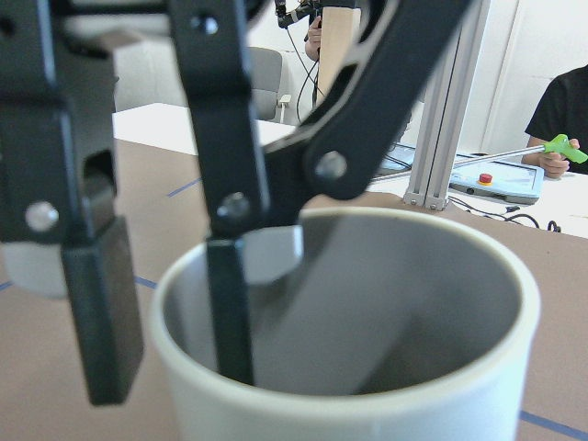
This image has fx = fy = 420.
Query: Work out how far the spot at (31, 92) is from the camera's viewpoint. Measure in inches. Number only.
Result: 2.8
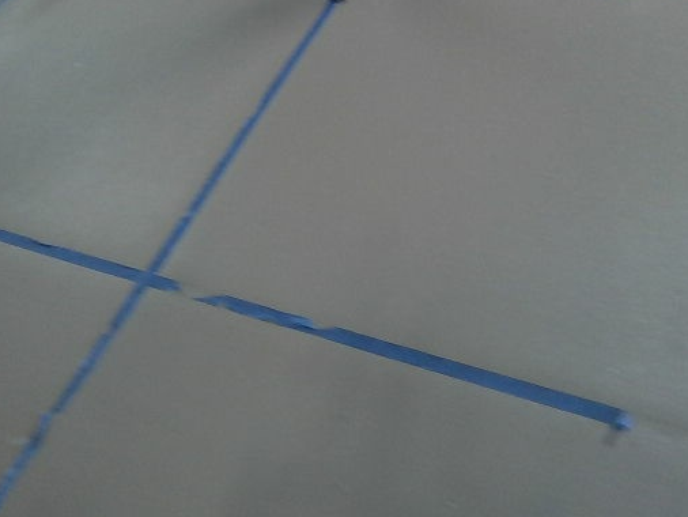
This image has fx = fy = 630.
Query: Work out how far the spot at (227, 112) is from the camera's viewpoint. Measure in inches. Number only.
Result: 20.8
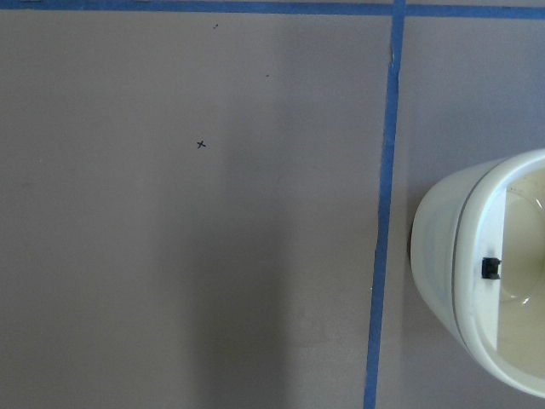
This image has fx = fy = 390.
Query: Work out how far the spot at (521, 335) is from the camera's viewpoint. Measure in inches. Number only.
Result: 12.1
